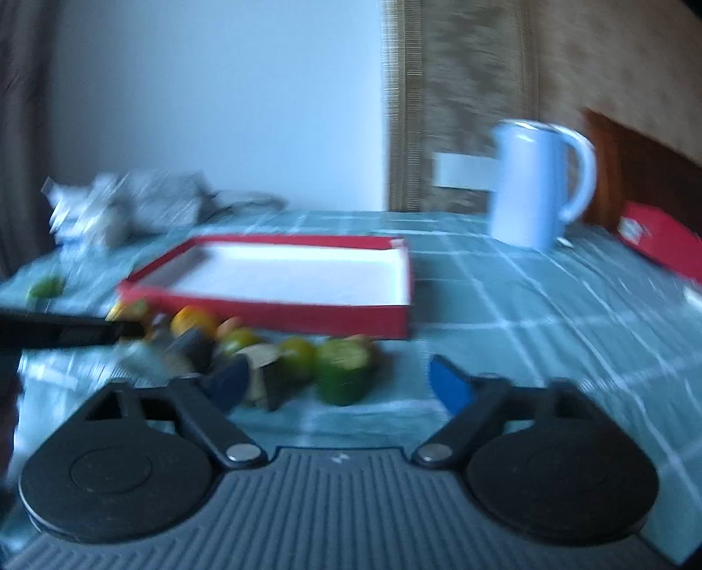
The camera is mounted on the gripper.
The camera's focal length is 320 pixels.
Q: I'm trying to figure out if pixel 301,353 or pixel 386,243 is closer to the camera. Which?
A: pixel 301,353
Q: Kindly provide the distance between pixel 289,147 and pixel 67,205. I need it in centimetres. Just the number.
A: 57.3
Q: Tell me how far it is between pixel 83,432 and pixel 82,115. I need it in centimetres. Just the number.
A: 127.5
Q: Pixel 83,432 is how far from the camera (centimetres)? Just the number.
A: 4.9
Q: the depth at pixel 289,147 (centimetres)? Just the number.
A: 81.9
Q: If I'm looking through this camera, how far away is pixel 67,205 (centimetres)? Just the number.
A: 47.1
